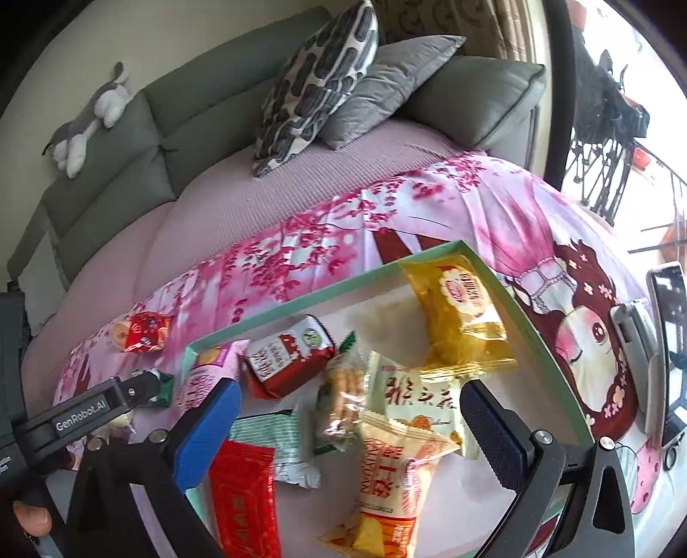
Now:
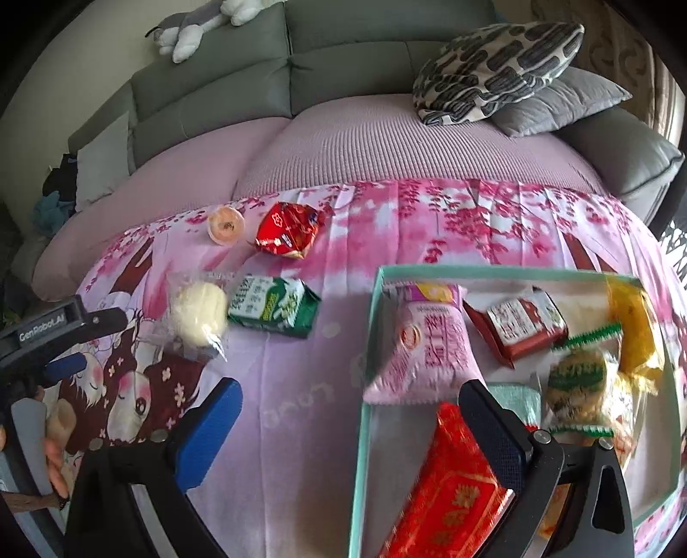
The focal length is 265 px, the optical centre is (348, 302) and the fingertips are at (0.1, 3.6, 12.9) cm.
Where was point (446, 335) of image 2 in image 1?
[197, 390]
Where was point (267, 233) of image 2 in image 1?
[132, 341]
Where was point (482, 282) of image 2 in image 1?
[261, 329]
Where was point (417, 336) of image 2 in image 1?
[183, 396]
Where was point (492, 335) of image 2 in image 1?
[255, 376]
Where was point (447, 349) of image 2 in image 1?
[196, 400]
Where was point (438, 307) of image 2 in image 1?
[201, 369]
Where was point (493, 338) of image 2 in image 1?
[256, 379]
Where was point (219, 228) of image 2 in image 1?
[119, 338]
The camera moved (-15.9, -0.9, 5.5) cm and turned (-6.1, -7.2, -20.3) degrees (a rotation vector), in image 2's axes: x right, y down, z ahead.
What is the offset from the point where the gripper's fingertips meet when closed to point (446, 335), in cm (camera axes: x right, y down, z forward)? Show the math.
In image 1: (197, 390)
Lens distortion: too large to triangulate
Depth by eye: about 13.7 cm
Right of the camera: about 5.3 cm
Down from the camera: about 1.8 cm
From the fingertips = (right, down, depth) - fingertips = (5.3, 1.8, 13.7) - (0.1, 3.6, 12.9) = (5.2, -1.8, 0.8) cm
Would the fingertips close on that exact spot? no
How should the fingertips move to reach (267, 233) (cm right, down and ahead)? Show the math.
In image 1: (132, 341)
Lens distortion: too large to triangulate
Depth by eye: about 21.3 cm
Right of the camera: about -6.9 cm
Down from the camera: about -5.9 cm
From the fingertips = (right, down, depth) - fingertips = (-6.9, -5.9, 21.3) - (0.1, 3.6, 12.9) = (-7.0, -9.5, 8.4) cm
Would the fingertips close on that exact spot? no
